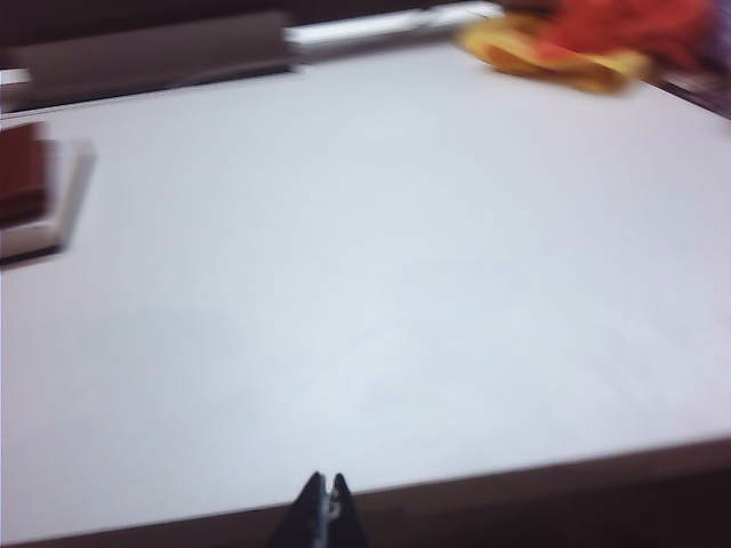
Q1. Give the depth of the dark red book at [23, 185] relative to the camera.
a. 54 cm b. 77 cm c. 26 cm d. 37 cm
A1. d

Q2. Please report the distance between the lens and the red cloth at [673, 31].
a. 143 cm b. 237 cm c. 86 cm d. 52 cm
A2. d

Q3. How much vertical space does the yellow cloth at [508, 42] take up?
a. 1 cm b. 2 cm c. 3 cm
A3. c

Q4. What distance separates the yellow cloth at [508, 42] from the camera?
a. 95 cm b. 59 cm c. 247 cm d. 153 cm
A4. b

